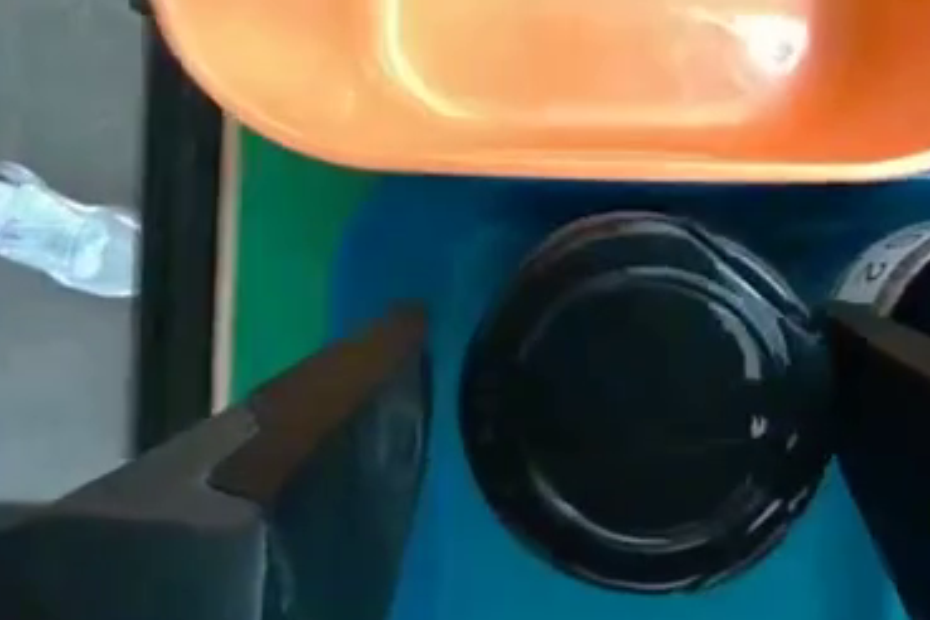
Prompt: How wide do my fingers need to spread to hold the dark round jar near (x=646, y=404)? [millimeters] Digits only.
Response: 42

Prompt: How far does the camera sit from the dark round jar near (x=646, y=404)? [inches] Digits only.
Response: 3.6

